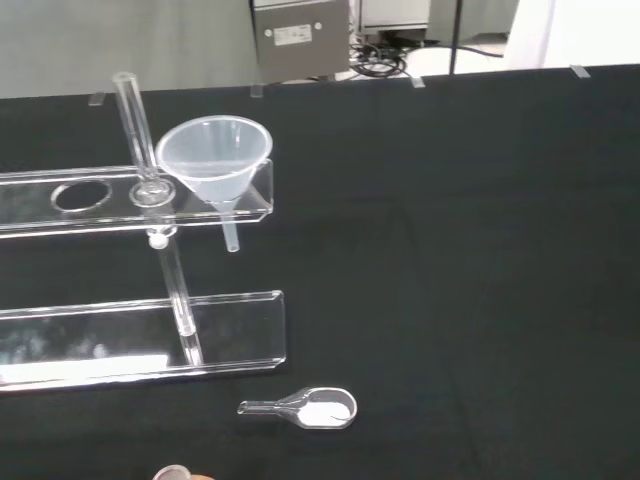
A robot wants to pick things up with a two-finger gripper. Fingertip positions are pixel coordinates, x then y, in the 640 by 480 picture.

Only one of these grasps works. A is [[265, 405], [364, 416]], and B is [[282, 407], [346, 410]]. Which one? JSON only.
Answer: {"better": "A", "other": "too_narrow"}

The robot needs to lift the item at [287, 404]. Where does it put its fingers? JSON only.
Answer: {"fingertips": [[311, 436], [323, 384]]}

